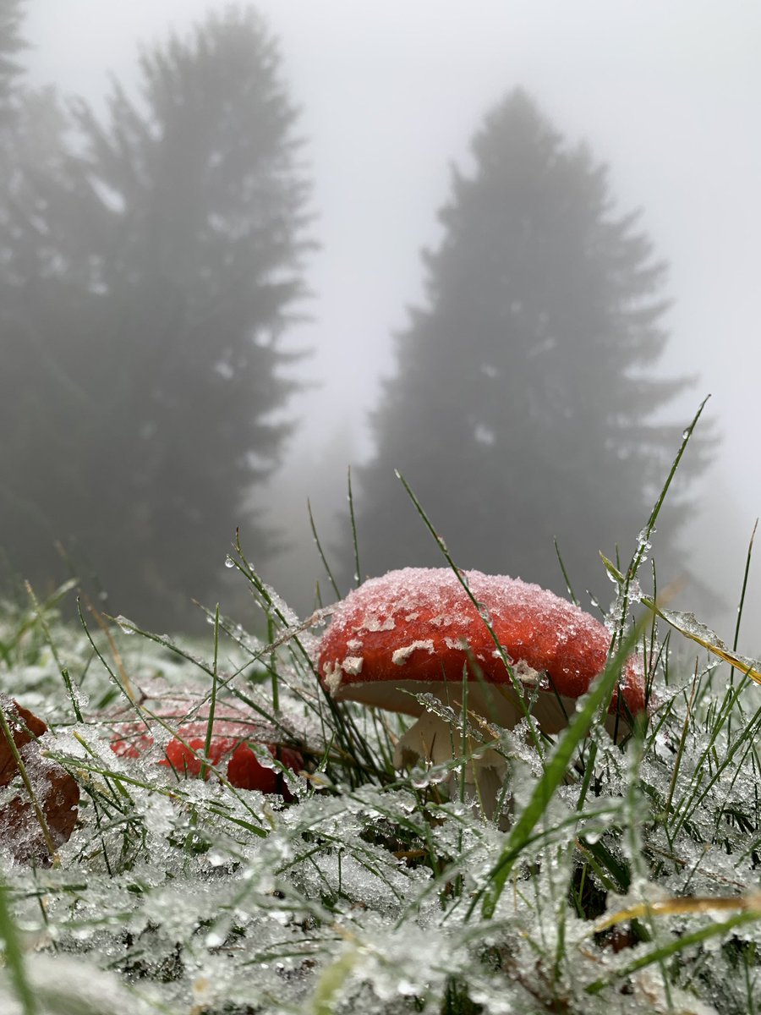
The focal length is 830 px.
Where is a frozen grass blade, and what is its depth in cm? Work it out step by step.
Position in the image: (554, 775)
Edge pixels: (481, 914), (643, 618)
Apparent span = √((643 − 481)² + (914 − 618)²) = 337 px
Physical span ≈ 9.0 cm
Distance from the camera = focal length × physical span ÷ apparent span = 830 × 9.0 ÷ 337 = 22.2 cm
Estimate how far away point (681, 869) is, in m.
0.31
